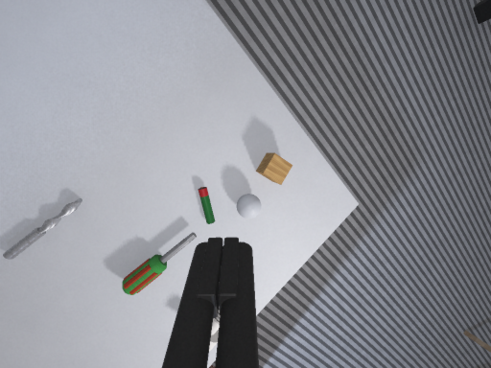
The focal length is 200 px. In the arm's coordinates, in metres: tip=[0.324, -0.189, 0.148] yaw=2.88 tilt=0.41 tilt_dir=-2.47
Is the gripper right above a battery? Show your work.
Battery: at (206, 205)
Spot straight below the gripper: (206, 194)
Error right in the picture ≈ 0.000 m
Error up in the picture ≈ -0.012 m
Picture right, in the arm's axes = (cos(yaw), sin(yaw)) = (cos(2.88), sin(2.88)) = (-0.966, 0.259)
Picture up, in the arm's axes = (-sin(yaw), cos(yaw)) = (-0.259, -0.966)
Move = error right * picture right + error up * picture up = 0.000 * (-0.966, 0.259) + (-0.012) * (-0.259, -0.966) = (0.003, 0.012) m
New position = tip + move = (0.324, -0.189) + (0.003, 0.012) = (0.327, -0.177) m
Length of the move = sqrt(0.003^2 + 0.012^2) = 0.012 m
Lined up (within 0.02 m)? 0.012 < 0.02, so yes
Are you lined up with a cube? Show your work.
Cube: at (274, 168)
Spot straight below the gripper: (206, 194)
Error right in the picture ≈ 0.078 m
Error up in the picture ≈ 0.031 m
Picture right, in the arm's axes = (cos(yaw), sin(yaw)) = (cos(2.88), sin(2.88)) = (-0.966, 0.259)
Picture up, in the arm's axes = (-sin(yaw), cos(yaw)) = (-0.259, -0.966)
Move = error right * picture right + error up * picture up = 0.078 * (-0.966, 0.259) + 0.031 * (-0.259, -0.966) = (-0.083, -0.010) m
New position = tip + move = (0.324, -0.189) + (-0.083, -0.010) = (0.241, -0.199) m
Length of the move = sqrt((-0.083)^2 + (-0.010)^2) = 0.084 m
Lined up (within 0.02 m)? 0.084 >= 0.02, so no
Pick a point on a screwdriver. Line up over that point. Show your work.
Screwdriver: at (151, 268)
Spot straight below the gripper: (206, 194)
Error right in the picture ≈ -0.062 m
Error up in the picture ≈ -0.077 m
Picture right, in the arm's axes = (cos(yaw), sin(yaw)) = (cos(2.88), sin(2.88)) = (-0.966, 0.259)
Picture up, in the arm's axes = (-sin(yaw), cos(yaw)) = (-0.259, -0.966)
Move = error right * picture right + error up * picture up = -0.062 * (-0.966, 0.259) + (-0.077) * (-0.259, -0.966) = (0.080, 0.058) m
New position = tip + move = (0.324, -0.189) + (0.080, 0.058) = (0.404, -0.131) m
Length of the move = sqrt(0.080^2 + 0.058^2) = 0.099 m
Already lined up (within 0.02 m)? 0.099 >= 0.02, so no
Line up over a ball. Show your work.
Ball: at (248, 206)
Spot straight below the gripper: (206, 194)
Error right in the picture ≈ 0.046 m
Error up in the picture ≈ -0.013 m
Picture right, in the arm's axes = (cos(yaw), sin(yaw)) = (cos(2.88), sin(2.88)) = (-0.966, 0.259)
Picture up, in the arm's axes = (-sin(yaw), cos(yaw)) = (-0.259, -0.966)
Move = error right * picture right + error up * picture up = 0.046 * (-0.966, 0.259) + (-0.013) * (-0.259, -0.966) = (-0.041, 0.024) m
New position = tip + move = (0.324, -0.189) + (-0.041, 0.024) = (0.283, -0.165) m
Length of the move = sqrt((-0.041)^2 + 0.024^2) = 0.048 m
Already lined up (within 0.02 m)? 0.048 >= 0.02, so no
